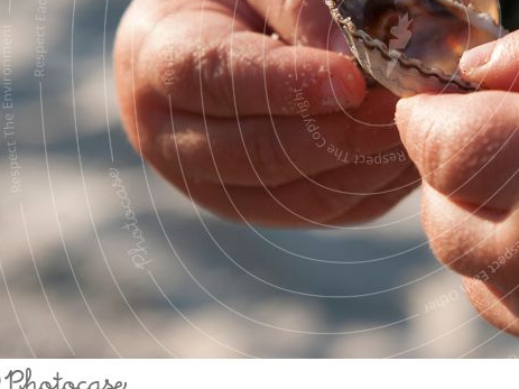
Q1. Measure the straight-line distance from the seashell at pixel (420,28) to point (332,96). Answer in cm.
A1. Best guess: 2.2 centimetres.

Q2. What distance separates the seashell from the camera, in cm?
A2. The seashell sits about 28.7 centimetres away.

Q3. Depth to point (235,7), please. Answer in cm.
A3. It's about 31.4 centimetres away.

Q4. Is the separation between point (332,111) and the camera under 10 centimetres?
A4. no

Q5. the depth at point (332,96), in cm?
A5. Estimated at 28.4 centimetres.

